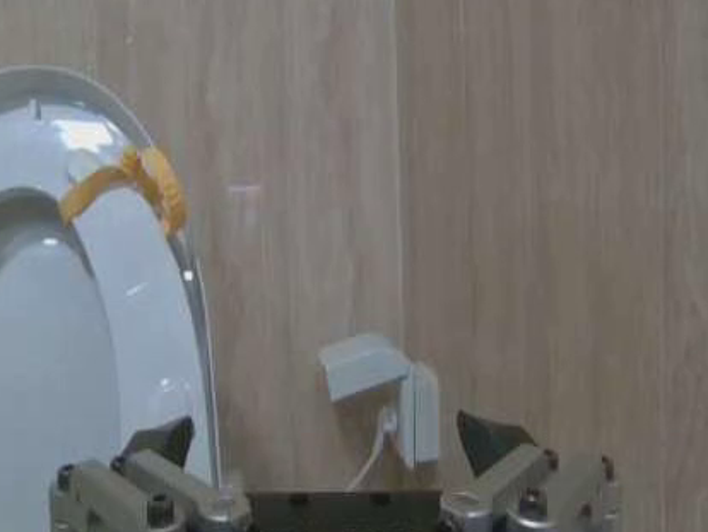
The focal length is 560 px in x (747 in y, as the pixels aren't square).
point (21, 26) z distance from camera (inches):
30
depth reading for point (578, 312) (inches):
19
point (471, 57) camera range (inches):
25
